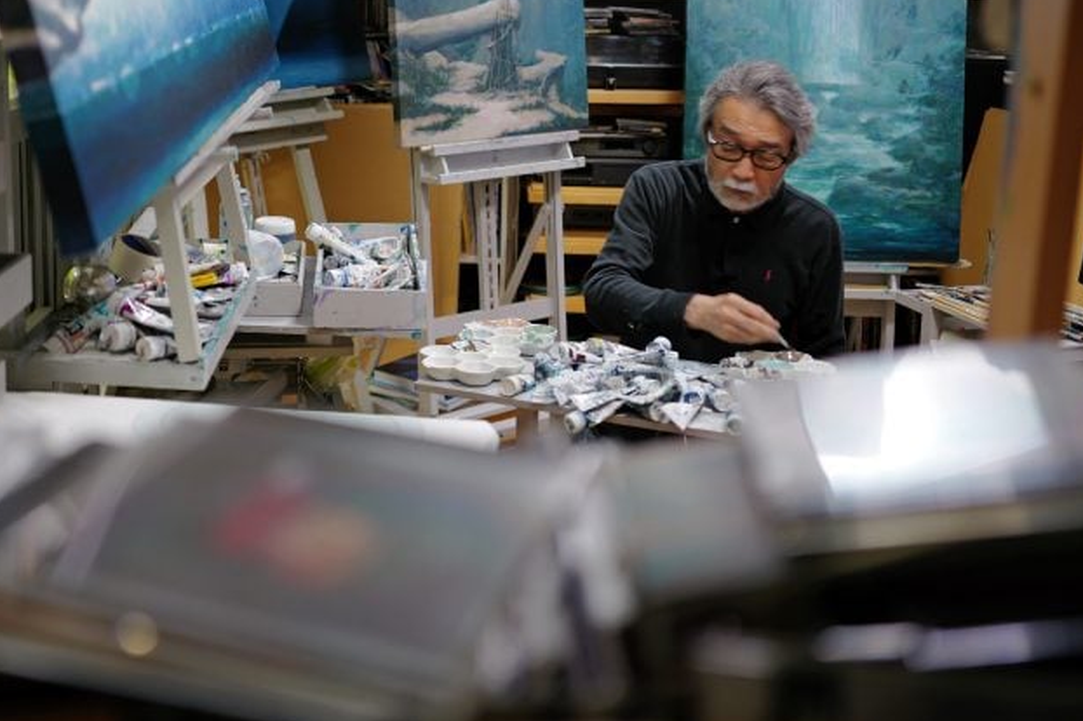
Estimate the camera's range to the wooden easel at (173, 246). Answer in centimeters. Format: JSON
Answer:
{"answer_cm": 238.4}
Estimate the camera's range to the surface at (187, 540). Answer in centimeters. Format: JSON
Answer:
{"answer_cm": 107.0}
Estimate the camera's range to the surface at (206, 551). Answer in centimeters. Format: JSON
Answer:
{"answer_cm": 106.3}
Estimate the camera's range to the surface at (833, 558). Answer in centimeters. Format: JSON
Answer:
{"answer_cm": 103.9}
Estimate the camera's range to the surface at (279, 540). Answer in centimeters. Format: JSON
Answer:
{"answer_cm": 106.9}
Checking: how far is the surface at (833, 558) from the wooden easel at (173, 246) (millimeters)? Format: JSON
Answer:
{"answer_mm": 1470}
